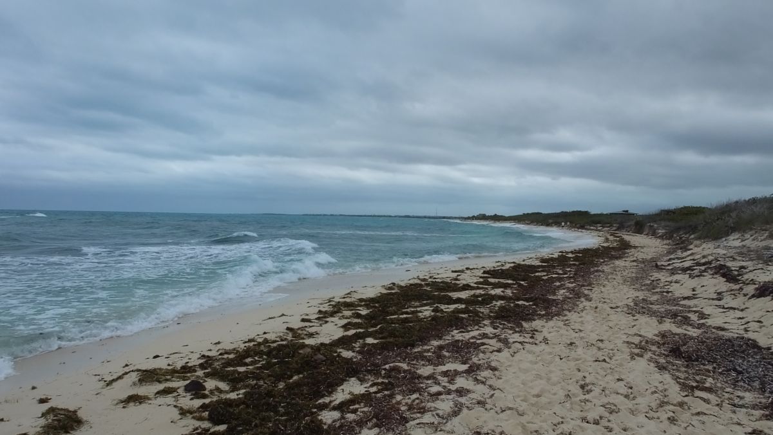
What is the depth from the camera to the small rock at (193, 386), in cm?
474.2
